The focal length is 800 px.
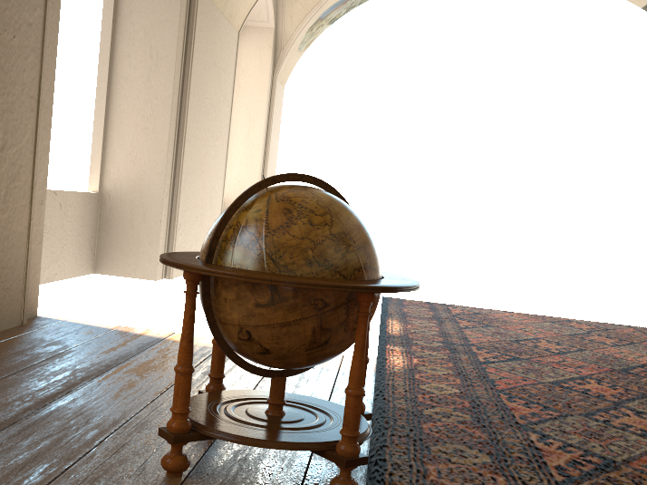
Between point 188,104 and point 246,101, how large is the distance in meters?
7.48

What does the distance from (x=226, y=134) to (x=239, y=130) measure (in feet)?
15.0

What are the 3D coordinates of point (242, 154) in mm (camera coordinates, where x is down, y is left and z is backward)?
(-2060, 1910, -18965)

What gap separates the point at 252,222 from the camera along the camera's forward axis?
363 centimetres

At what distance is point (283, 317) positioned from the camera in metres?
3.54

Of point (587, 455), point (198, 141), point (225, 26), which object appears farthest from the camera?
point (225, 26)

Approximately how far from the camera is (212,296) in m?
3.68

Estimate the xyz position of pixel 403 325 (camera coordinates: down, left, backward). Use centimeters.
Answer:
(96, -92, -926)

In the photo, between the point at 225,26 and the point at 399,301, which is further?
the point at 225,26

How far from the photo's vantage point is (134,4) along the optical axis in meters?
11.1

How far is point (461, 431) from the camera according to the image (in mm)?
4865

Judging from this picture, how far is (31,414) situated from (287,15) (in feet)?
51.7

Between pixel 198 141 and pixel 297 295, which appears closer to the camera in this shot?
pixel 297 295

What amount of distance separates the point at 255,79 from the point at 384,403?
571 inches

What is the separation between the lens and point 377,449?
4.30m

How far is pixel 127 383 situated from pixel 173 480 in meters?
1.77

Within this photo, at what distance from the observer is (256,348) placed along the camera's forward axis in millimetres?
3674

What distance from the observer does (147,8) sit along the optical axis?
11061mm

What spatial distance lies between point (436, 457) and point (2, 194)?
402 centimetres

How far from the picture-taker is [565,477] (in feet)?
13.8

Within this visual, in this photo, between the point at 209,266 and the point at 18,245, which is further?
the point at 18,245

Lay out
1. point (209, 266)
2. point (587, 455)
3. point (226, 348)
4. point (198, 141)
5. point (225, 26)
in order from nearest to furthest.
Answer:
point (209, 266) → point (226, 348) → point (587, 455) → point (198, 141) → point (225, 26)

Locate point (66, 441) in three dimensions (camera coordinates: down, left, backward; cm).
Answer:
(99, 128, -393)
